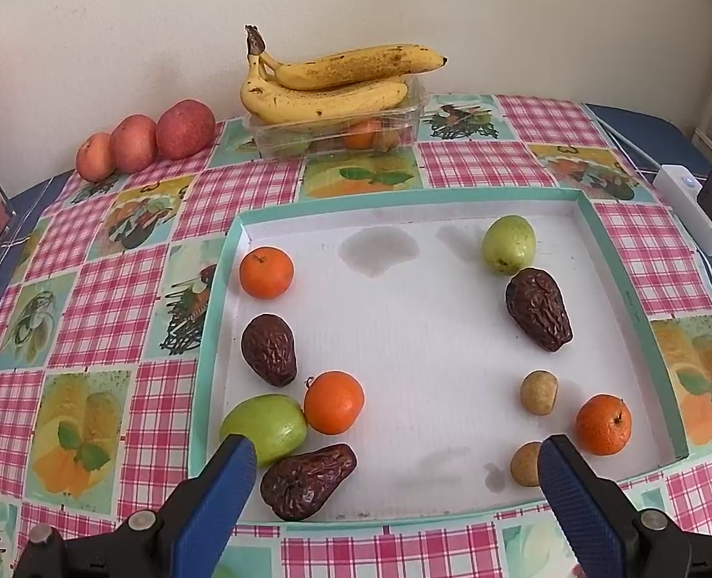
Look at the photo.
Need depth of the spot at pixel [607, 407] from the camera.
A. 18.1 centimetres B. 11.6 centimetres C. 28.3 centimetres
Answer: A. 18.1 centimetres
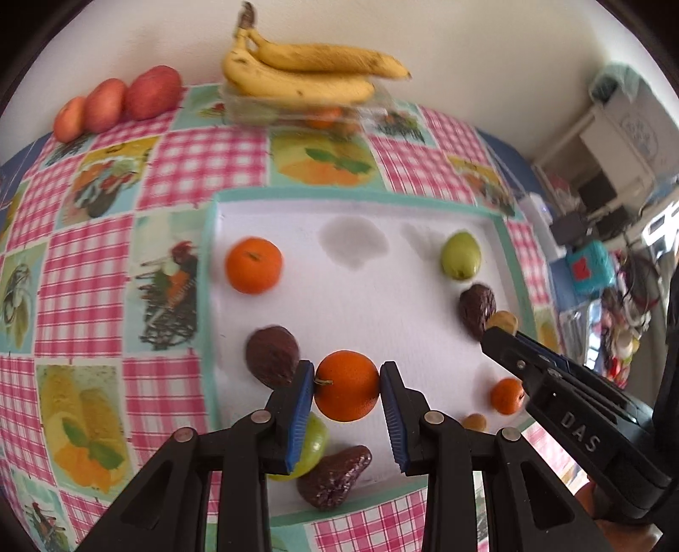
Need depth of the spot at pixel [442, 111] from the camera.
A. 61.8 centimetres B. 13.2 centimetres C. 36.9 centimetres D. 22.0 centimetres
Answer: C. 36.9 centimetres
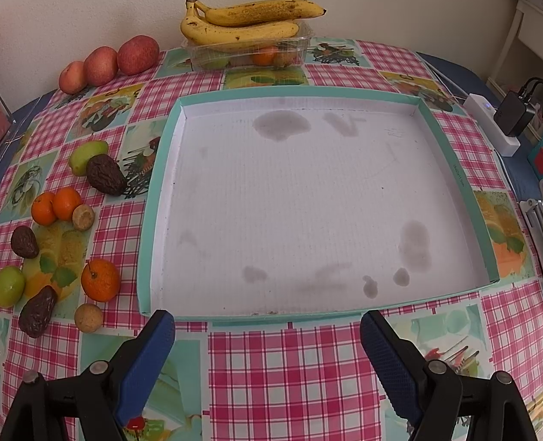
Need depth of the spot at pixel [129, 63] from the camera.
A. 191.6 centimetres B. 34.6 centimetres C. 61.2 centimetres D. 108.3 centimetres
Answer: B. 34.6 centimetres
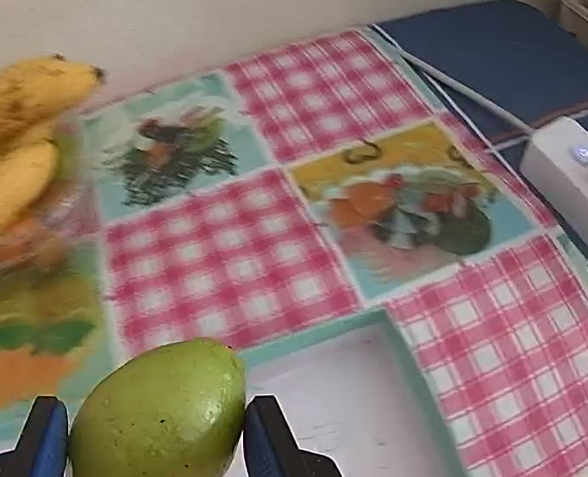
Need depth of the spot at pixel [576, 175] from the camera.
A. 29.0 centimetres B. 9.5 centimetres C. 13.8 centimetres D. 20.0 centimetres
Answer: A. 29.0 centimetres
